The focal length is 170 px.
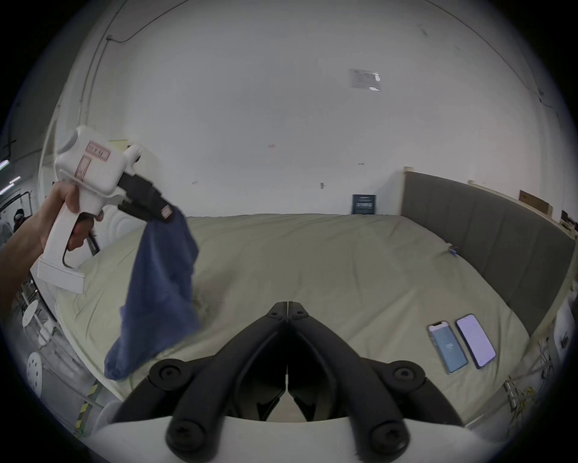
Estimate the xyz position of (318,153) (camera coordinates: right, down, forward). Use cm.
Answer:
(19.1, -52.0, 105.0)

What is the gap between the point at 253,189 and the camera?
3.883 feet

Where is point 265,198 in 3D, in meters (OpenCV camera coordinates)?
(-0.171, -0.237, 1.200)

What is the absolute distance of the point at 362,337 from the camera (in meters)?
0.302

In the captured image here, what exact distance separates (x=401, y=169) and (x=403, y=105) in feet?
1.602

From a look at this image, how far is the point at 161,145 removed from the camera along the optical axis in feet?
3.565

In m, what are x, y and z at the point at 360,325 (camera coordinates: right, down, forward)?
(0.163, 0.214, 0.334)

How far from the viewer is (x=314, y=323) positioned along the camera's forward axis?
0.082 metres

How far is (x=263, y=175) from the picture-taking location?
113.9cm

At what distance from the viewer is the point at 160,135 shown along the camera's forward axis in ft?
3.452

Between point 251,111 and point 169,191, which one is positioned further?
point 169,191

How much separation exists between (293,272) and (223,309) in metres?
0.245

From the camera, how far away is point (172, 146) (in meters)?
1.088

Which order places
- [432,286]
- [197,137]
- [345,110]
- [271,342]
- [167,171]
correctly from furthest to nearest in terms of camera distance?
1. [167,171]
2. [197,137]
3. [345,110]
4. [432,286]
5. [271,342]

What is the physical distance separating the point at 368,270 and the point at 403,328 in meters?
0.233

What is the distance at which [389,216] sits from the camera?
0.976 meters

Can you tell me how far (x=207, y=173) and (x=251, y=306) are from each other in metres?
1.119

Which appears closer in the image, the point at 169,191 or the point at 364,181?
the point at 364,181

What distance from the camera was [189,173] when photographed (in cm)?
117.2

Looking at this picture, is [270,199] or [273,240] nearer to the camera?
[273,240]

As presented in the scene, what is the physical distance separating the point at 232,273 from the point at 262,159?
847mm

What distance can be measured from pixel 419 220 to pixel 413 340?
766 mm

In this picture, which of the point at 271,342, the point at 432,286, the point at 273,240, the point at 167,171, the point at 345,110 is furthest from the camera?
the point at 167,171
